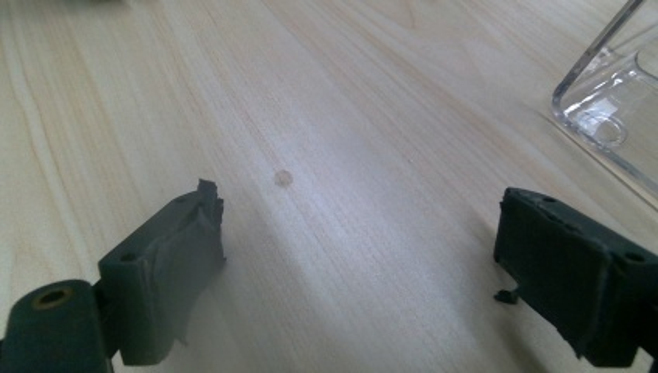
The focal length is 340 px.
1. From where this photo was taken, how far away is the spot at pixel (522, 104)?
About 128 mm.
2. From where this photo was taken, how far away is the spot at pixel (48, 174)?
About 115 mm.
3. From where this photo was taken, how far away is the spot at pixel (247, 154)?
About 119 mm.
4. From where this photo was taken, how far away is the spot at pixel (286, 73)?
About 138 mm.
